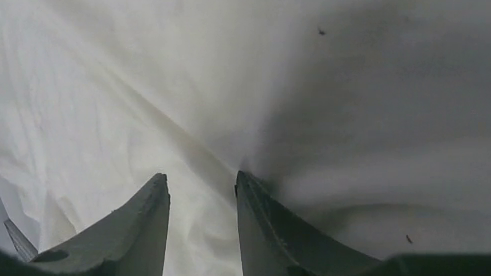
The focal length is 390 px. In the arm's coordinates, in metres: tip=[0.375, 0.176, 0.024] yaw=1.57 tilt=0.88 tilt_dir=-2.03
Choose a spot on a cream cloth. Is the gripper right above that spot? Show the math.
Cream cloth: pixel (186, 40)
Spot straight below the gripper: (223, 170)
Gap right in the picture ≈ -0.020 m
Gap up in the picture ≈ 0.049 m
Picture right, in the arm's axes = (cos(yaw), sin(yaw)) = (cos(1.57), sin(1.57)) = (0.001, 1.000)
Picture up, in the arm's axes = (-sin(yaw), cos(yaw)) = (-1.000, 0.001)
Move = gap right × picture right + gap up × picture up = -0.020 × (0.001, 1.000) + 0.049 × (-1.000, 0.001) = (-0.049, -0.020) m
Goal = tip + move = (0.375, 0.176) + (-0.049, -0.020) = (0.326, 0.156) m
Distance to move = √((-0.049)² + (-0.020)²) = 0.053 m
Lined up (within 0.02 m)? 0.053 ≥ 0.02, so no
